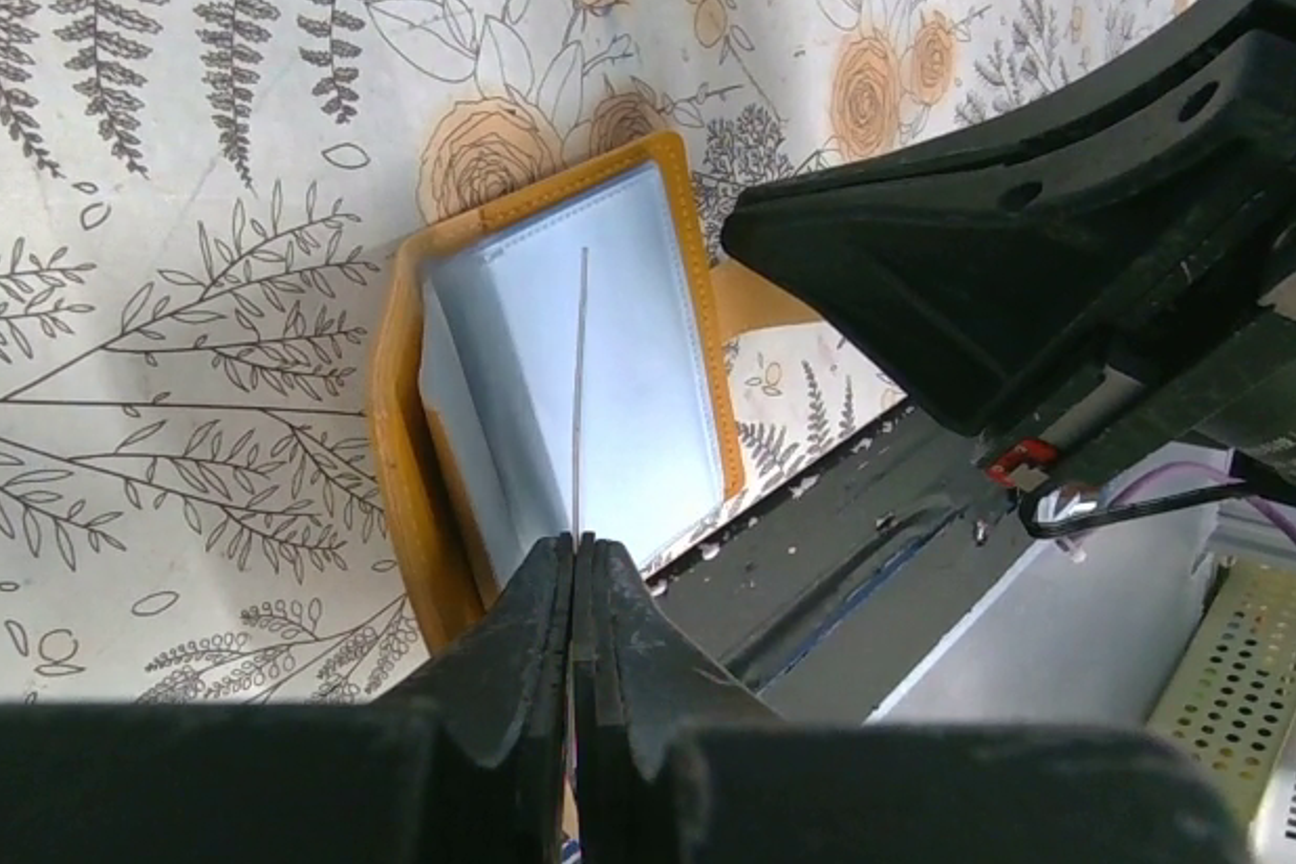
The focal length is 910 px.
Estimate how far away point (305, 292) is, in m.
0.170
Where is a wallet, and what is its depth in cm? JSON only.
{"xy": [485, 319], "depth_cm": 18.5}
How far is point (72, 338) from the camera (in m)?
0.145
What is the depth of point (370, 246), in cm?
17.7
